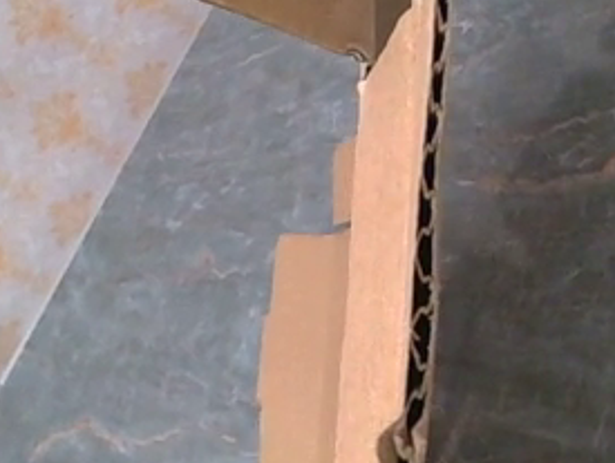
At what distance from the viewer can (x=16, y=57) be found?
2.612ft

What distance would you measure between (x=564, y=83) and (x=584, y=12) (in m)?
0.047

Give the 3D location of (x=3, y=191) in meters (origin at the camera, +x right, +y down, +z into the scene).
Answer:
(-0.270, -0.034, 0.819)

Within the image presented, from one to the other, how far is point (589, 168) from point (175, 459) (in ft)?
1.075

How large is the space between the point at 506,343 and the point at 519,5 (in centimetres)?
22.2

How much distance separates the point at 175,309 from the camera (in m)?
0.653

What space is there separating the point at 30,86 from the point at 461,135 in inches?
17.31

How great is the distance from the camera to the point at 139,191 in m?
0.753

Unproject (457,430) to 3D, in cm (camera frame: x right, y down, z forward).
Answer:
(7.8, 10.4, 44.5)

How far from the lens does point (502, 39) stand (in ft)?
1.790

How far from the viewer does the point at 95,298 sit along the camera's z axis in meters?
0.732

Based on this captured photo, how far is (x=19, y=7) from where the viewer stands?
788 millimetres

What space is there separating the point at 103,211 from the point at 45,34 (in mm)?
164

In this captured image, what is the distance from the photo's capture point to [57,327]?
75.3 centimetres

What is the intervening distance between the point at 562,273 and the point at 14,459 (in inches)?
19.10

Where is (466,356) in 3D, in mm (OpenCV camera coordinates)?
(86, 67, 463)

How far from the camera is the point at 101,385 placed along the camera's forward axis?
0.675 meters

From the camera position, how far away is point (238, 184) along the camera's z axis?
0.664m
